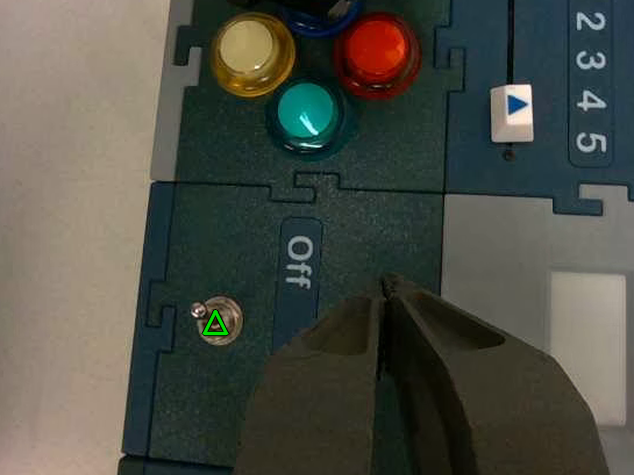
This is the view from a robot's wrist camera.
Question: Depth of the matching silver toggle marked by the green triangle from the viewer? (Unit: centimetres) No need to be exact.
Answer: 17 cm

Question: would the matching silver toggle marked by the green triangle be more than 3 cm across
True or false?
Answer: false

